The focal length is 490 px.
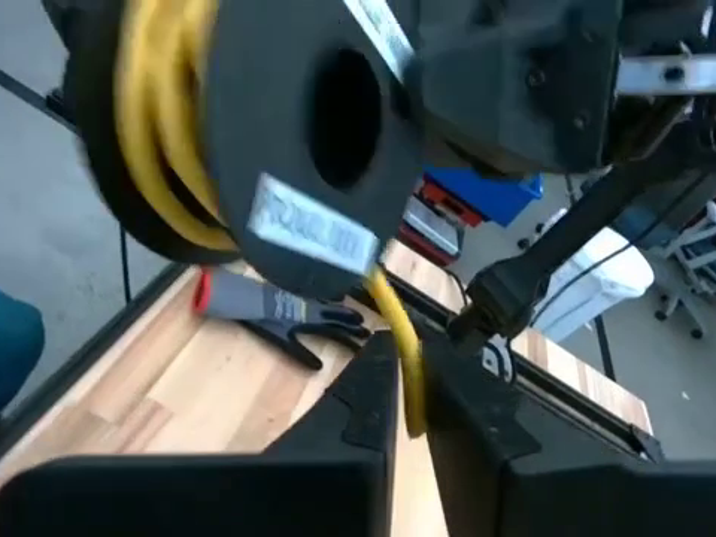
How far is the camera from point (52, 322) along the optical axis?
1218 mm

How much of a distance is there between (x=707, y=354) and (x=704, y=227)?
0.947m

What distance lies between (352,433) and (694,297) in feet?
14.561

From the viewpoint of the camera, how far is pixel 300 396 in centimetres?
52.1

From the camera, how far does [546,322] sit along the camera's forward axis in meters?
1.924

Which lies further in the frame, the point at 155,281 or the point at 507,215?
the point at 507,215

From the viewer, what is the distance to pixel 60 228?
1417mm

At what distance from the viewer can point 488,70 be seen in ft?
0.387

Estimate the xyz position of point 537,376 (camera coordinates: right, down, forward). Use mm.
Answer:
(273, 164, 726)

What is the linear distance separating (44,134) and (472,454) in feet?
6.393

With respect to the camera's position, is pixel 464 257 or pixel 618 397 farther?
pixel 464 257

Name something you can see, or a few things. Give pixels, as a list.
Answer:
- cord [169,134]

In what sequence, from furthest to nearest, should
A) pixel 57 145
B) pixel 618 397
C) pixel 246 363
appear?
pixel 57 145 > pixel 618 397 > pixel 246 363

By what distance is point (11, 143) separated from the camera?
1535 millimetres

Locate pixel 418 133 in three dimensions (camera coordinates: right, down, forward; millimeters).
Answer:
(14, -32, 114)

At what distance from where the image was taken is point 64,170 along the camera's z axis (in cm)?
156.8

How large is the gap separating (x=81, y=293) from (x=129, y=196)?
1.418 m

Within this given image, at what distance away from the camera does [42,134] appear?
162.4 cm
